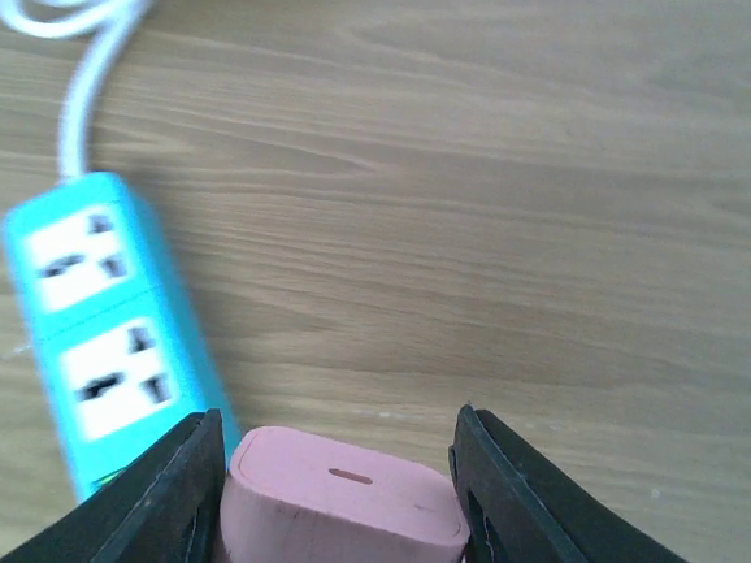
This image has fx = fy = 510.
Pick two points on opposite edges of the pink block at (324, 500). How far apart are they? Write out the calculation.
Physical size: about 4.2 cm
Endpoints: (222, 500), (456, 500)
Apparent size = 456 - 222 = 234 px
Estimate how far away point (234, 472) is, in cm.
8.5
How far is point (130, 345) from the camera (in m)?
0.181
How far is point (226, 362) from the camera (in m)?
0.208
